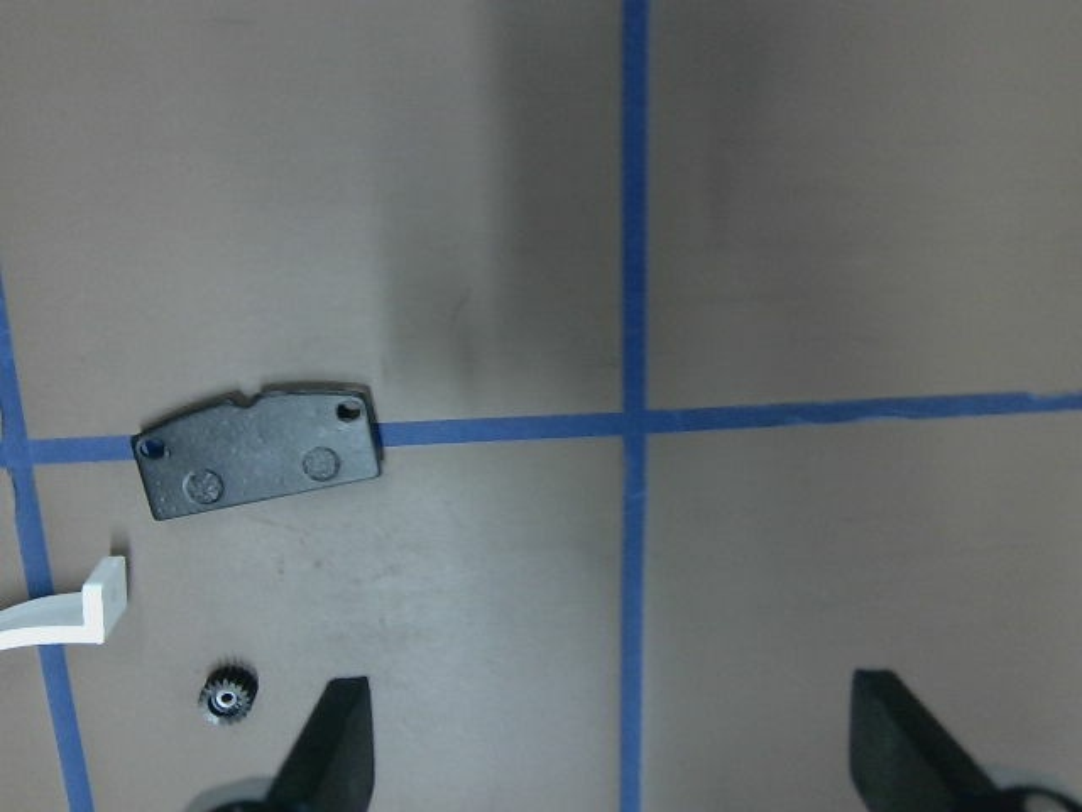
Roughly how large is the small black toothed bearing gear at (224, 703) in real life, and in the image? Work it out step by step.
Physical size ≈ 2.6 cm
Endpoints: (217, 725), (237, 666)
Size in pixels = √((237 - 217)² + (725 - 666)²) = 62 px
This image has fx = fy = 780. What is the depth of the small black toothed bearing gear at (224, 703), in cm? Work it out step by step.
Depth = focal length · physical size / size in pixels = 780 · 2.6 / 62 = 32.7 cm
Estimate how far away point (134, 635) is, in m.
0.33
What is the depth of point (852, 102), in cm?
30.8
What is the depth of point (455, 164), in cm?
29.7
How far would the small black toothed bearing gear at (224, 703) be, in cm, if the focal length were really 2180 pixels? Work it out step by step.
Depth = focal length · physical size / size in pixels = 2180 · 2.6 / 62 = 91.4 cm
